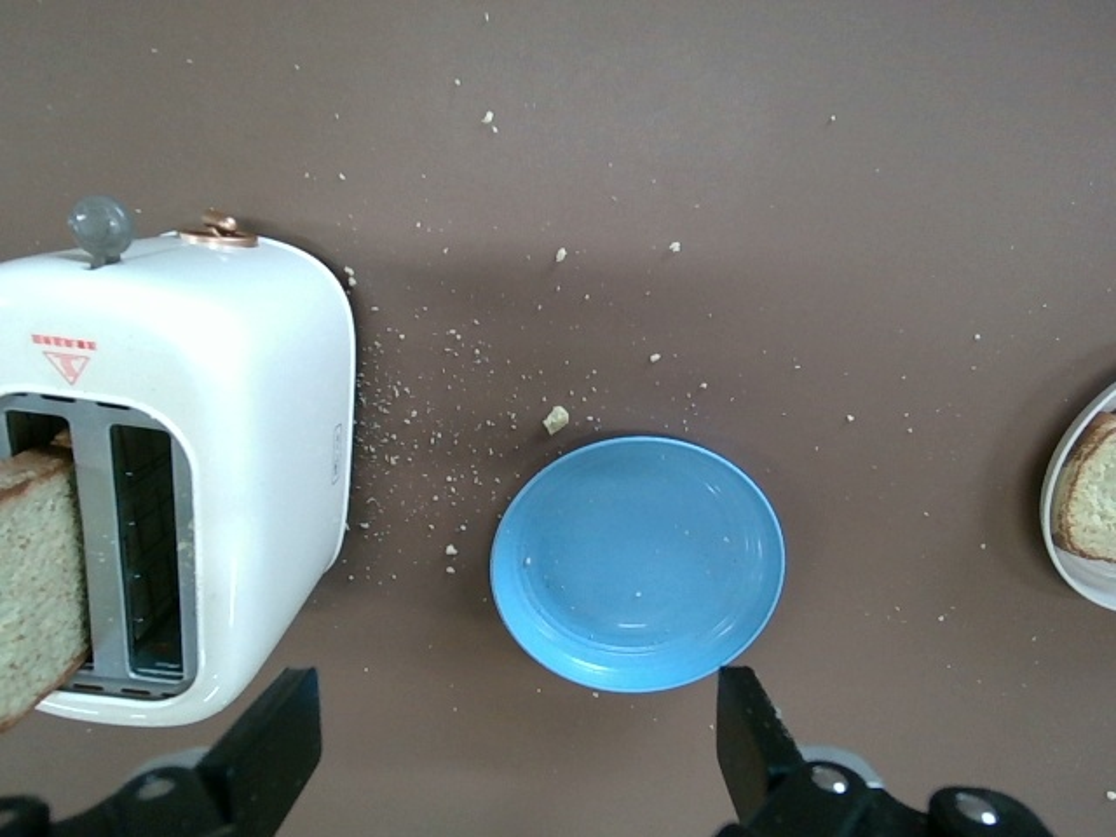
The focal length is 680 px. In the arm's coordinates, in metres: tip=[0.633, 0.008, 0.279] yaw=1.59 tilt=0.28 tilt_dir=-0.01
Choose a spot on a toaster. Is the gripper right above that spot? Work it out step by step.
Toaster: pixel (229, 436)
Going straight down, the gripper lands at: (549, 363)
Offset right in the image: about -0.131 m
Offset up in the image: about 0.015 m (measured parallel to the ground, though from here the point appears below the landing spot)
Image right, in the arm's axes = (cos(yaw), sin(yaw)) = (cos(1.59), sin(1.59)) = (-0.019, 1.000)
Image up, in the arm's axes = (-sin(yaw), cos(yaw)) = (-1.000, -0.019)
Move = offset right * image right + offset up * image up = -0.131 * (-0.019, 1.000) + 0.015 * (-1.000, -0.019) = (-0.013, -0.131) m
Target = tip + move = (0.633, 0.008) + (-0.013, -0.131) = (0.620, -0.123) m
Length of the move = sqrt((-0.013)^2 + (-0.131)^2) = 0.132 m
Lined up (within 0.02 m)? 0.132 >= 0.02, so no
